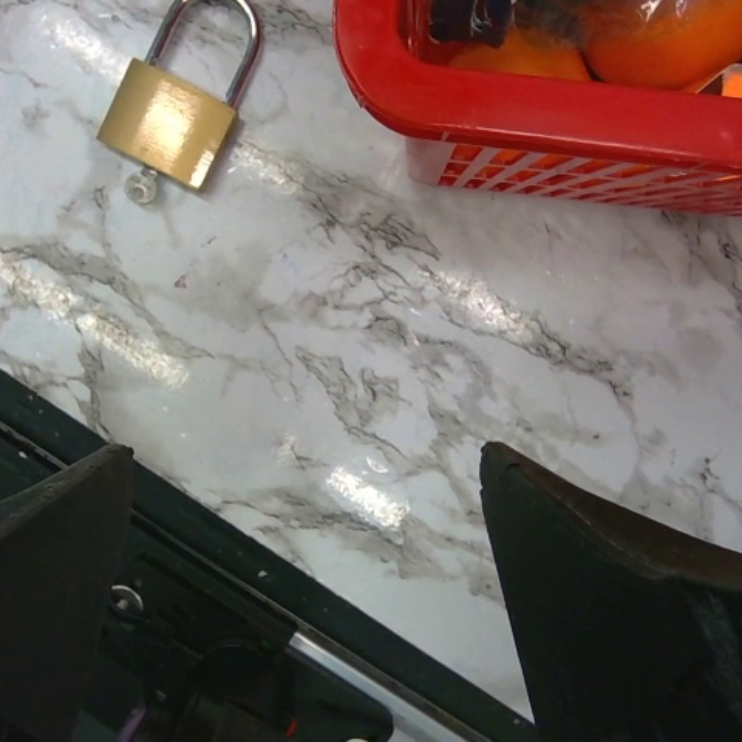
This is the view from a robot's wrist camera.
Distance, please: fingertips to the brass padlock at pixel (161, 122).
A. 26.4 cm B. 99.4 cm C. 51.2 cm D. 192.9 cm
Answer: A
What's the distance between the gripper's fingertips and the red basket at pixel (600, 142)?
A. 9.5 cm B. 4.4 cm
Answer: A
